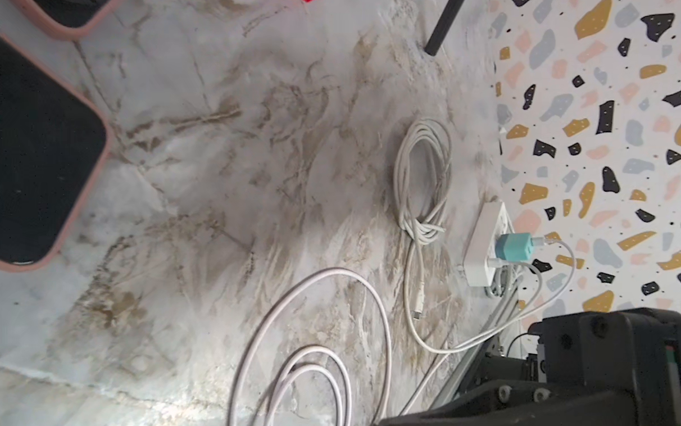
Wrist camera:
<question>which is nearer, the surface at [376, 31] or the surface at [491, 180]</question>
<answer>the surface at [376, 31]</answer>
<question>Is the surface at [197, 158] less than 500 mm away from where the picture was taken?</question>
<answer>yes</answer>
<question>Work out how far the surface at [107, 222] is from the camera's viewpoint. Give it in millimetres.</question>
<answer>about 173 mm</answer>
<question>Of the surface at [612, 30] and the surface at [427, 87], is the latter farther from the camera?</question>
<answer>no</answer>
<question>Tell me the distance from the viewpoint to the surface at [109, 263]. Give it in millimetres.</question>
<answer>about 171 mm</answer>
